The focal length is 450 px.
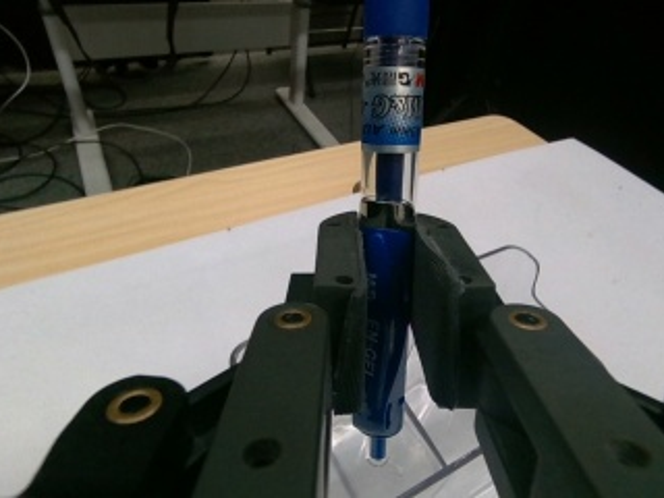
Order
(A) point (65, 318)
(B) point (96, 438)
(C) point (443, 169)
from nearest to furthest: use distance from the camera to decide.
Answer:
(B) point (96, 438), (A) point (65, 318), (C) point (443, 169)

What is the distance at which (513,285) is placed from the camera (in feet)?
1.021

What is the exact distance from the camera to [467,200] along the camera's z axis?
377 mm

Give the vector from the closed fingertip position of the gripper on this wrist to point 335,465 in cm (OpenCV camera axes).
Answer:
(-1.3, 9.5, 10.0)

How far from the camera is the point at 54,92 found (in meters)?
1.680

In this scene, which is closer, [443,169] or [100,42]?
[443,169]

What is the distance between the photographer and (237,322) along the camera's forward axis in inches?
10.51

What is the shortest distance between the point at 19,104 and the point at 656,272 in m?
1.904

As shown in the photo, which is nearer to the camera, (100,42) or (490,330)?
(490,330)

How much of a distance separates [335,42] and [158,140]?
1.120 metres

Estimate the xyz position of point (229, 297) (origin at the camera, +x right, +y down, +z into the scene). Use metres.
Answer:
(-0.063, 0.030, 0.280)

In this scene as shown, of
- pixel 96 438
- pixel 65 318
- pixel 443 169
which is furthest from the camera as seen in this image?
pixel 443 169

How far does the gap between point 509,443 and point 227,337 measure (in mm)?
210

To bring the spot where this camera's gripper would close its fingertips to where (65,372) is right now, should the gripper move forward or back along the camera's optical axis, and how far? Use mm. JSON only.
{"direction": "forward", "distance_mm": 123}

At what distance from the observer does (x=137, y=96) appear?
169.5cm

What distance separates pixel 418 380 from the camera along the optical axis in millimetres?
251

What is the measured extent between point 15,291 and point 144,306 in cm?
7.5

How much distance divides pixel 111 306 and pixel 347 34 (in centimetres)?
223.3

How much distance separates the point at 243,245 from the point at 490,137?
12.94 inches

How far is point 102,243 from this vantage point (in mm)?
329

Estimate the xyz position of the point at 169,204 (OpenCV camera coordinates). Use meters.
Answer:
(-0.130, -0.036, 0.367)

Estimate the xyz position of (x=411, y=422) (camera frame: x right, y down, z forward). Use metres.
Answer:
(0.042, 0.090, 0.233)

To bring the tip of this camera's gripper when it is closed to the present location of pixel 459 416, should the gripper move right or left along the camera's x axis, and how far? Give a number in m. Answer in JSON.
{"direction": "right", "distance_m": 0.054}

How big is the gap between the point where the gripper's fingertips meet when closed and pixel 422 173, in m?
0.341

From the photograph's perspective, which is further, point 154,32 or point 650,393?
point 154,32

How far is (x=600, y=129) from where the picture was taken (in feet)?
2.630

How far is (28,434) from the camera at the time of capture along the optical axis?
0.212 meters
